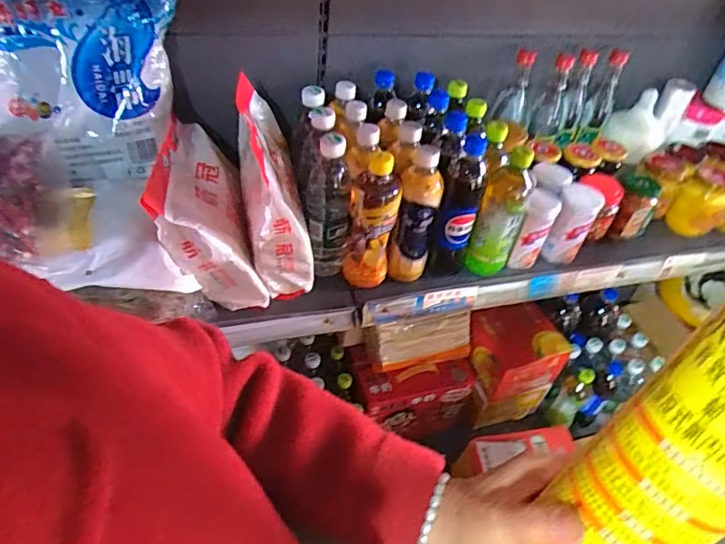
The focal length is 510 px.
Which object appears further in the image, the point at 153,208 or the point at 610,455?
the point at 153,208

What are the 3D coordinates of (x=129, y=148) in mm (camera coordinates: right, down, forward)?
(-310, -165, 675)

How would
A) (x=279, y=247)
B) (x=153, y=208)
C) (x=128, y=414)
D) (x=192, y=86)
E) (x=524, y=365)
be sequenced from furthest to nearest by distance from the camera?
1. (x=524, y=365)
2. (x=192, y=86)
3. (x=279, y=247)
4. (x=153, y=208)
5. (x=128, y=414)

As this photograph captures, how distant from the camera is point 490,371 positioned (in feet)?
3.784

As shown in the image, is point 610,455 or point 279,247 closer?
point 610,455

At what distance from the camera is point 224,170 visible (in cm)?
75.0

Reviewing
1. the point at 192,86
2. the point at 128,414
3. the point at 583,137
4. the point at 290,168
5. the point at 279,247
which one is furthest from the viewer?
the point at 583,137

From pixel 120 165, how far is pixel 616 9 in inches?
32.21

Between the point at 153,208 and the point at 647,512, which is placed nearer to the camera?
the point at 647,512

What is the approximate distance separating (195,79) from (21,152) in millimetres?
303

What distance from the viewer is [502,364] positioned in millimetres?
1129

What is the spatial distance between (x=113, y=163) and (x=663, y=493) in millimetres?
692

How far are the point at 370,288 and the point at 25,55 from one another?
53.3 centimetres

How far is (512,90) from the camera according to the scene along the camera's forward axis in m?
0.861

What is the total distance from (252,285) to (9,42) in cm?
41.3

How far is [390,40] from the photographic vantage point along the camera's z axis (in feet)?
2.548

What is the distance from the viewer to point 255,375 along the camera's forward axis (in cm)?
36.2

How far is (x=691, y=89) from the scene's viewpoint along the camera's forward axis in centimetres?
96.4

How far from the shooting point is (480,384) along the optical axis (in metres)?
1.198

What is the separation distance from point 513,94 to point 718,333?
2.441 feet

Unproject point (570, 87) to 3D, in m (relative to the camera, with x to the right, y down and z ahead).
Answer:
(0.368, -0.325, 0.895)

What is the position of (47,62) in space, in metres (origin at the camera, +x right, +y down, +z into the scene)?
(-0.389, -0.259, 0.626)

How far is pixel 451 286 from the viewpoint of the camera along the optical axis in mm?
779
